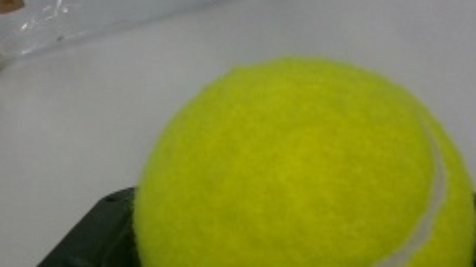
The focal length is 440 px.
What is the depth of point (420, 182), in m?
0.070
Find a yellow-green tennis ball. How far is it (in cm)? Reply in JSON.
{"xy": [304, 196], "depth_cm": 6.6}
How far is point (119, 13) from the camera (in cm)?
18.8
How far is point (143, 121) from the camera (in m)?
0.176
